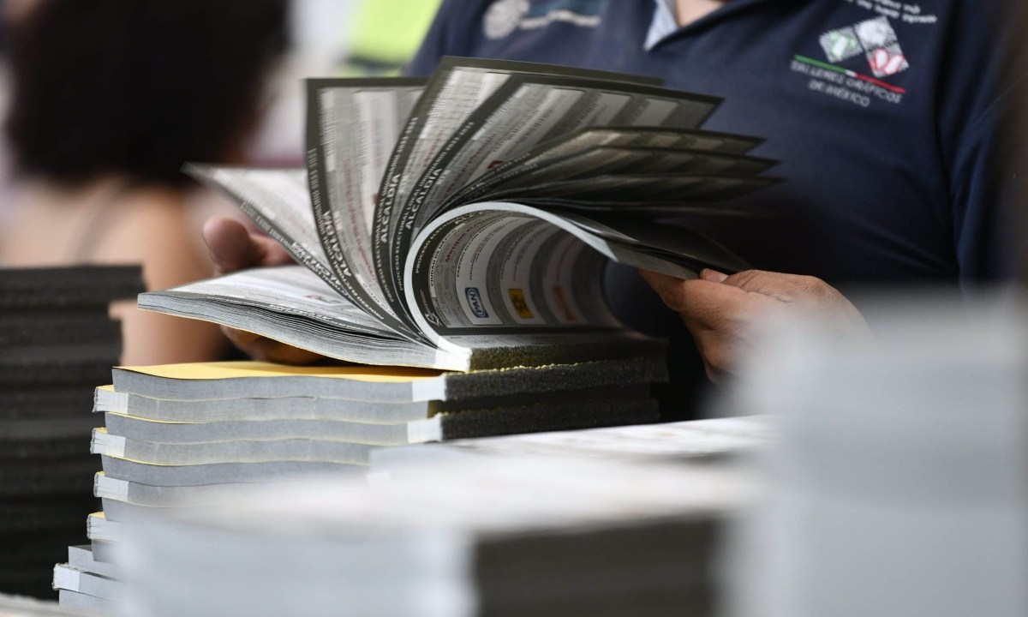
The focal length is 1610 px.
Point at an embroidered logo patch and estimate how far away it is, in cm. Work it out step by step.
Location: (868, 45)
Endpoints: (821, 35), (905, 56)
Span in pixels = sqrt((905 - 821)^2 + (56 - 35)^2) = 87 px
Actual span: about 5.5 cm
Depth = focal length * actual span / span in pixels = 1610 * 5.5 / 87 = 101.8 cm
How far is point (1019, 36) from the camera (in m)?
0.99
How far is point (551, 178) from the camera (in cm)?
73.1
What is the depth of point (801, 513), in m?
0.45
